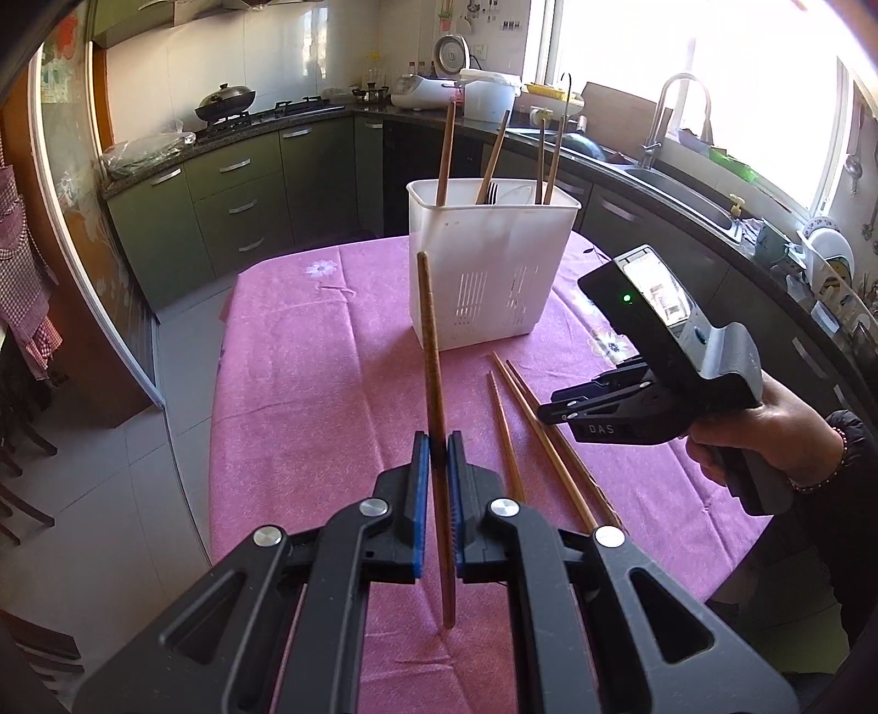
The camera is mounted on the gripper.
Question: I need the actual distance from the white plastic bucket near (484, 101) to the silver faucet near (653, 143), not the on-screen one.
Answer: approx. 63.6cm

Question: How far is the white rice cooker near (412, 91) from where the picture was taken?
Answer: approx. 109.5cm

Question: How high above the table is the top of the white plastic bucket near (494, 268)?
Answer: approx. 15.6cm

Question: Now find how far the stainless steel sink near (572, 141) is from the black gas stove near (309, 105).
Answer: approx. 139.2cm

